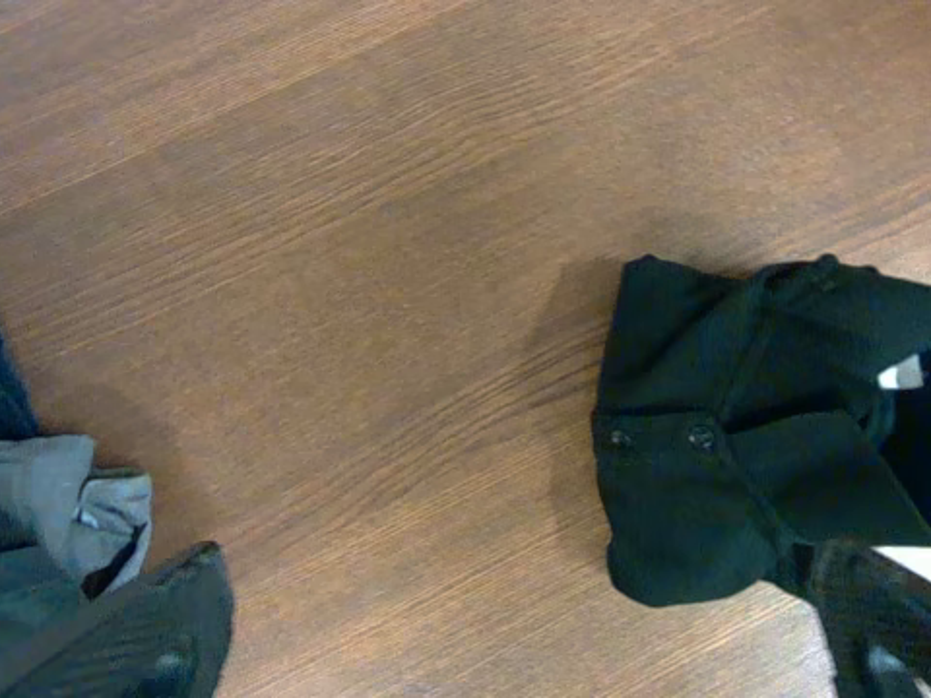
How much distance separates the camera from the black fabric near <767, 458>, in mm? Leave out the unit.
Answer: 320
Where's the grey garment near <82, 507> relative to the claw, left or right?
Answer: left
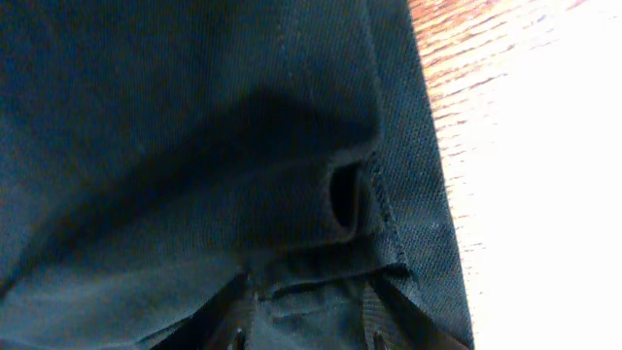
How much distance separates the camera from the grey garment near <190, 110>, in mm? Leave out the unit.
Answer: 90
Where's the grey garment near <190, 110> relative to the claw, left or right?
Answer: left
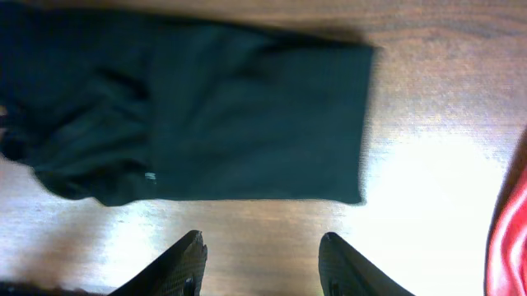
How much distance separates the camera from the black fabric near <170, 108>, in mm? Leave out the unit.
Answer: 270
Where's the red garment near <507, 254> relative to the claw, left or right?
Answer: right
